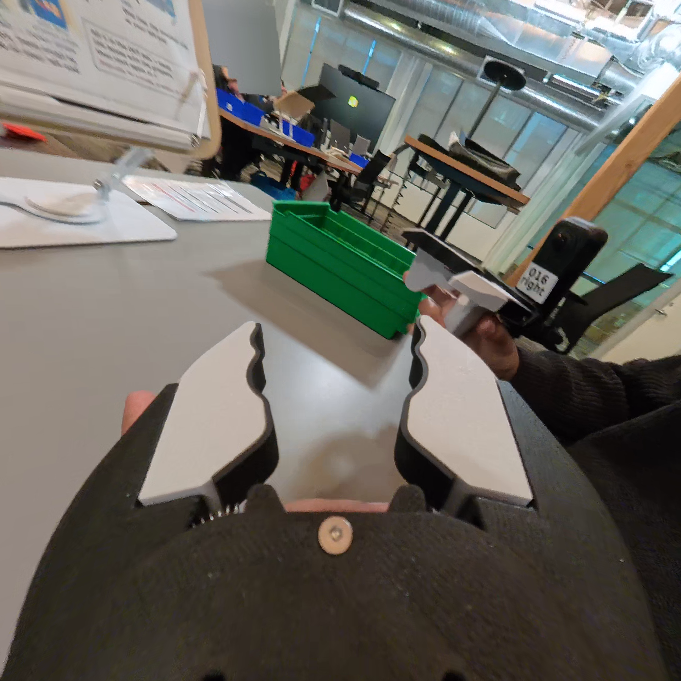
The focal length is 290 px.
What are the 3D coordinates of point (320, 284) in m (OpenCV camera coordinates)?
(-0.034, -0.096, 0.488)

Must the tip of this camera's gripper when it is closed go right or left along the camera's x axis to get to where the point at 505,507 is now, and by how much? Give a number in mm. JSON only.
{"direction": "right", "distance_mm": 34}

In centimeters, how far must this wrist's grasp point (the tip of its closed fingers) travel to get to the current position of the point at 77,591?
11.8

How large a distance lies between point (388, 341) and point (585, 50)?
5396 mm

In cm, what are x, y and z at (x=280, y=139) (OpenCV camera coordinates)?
(-48.2, -160.1, 227.6)

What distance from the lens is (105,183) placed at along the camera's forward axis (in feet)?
1.367

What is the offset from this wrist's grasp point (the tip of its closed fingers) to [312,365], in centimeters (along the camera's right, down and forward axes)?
(-3.3, 4.1, 20.7)

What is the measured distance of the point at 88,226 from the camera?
0.374 meters

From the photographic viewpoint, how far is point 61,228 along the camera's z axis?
0.347 metres

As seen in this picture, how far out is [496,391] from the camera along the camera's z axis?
0.278 ft

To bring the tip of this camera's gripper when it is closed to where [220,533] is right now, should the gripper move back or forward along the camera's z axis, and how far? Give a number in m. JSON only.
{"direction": "back", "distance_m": 0.094}

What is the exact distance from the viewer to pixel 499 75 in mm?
2512

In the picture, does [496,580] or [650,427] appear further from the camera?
[650,427]

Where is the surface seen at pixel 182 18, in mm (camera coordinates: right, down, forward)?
(-189, -385, 341)

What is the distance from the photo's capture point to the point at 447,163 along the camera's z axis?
1.563 m

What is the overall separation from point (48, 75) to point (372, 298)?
0.403 metres

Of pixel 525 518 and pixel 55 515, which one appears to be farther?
pixel 55 515

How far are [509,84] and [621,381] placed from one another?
343.0 cm

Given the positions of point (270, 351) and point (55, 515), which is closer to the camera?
point (55, 515)

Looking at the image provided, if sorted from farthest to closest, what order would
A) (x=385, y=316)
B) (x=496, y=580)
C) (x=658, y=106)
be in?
(x=658, y=106) > (x=385, y=316) > (x=496, y=580)

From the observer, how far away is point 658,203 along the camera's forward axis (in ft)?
13.890

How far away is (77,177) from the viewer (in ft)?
1.533

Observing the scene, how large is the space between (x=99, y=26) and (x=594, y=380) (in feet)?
2.166

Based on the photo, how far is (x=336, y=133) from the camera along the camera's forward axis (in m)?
3.658

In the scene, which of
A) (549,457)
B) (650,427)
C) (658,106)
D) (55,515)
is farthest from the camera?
(658,106)

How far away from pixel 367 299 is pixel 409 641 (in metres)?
0.437

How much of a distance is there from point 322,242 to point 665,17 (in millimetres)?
4372
